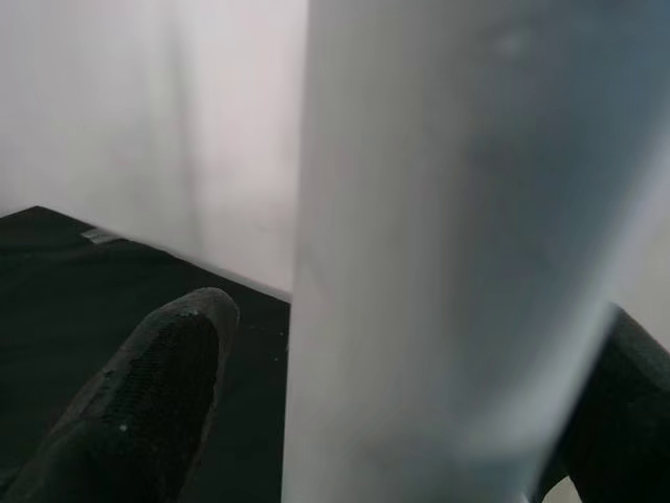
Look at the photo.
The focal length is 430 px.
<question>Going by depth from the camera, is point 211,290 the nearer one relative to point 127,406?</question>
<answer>Nope.</answer>
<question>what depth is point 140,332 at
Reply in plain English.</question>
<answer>It's 76 mm away.</answer>
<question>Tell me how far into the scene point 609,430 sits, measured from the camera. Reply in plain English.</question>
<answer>Estimated at 69 mm.</answer>
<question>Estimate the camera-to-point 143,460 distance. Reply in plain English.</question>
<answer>About 61 mm from the camera.</answer>
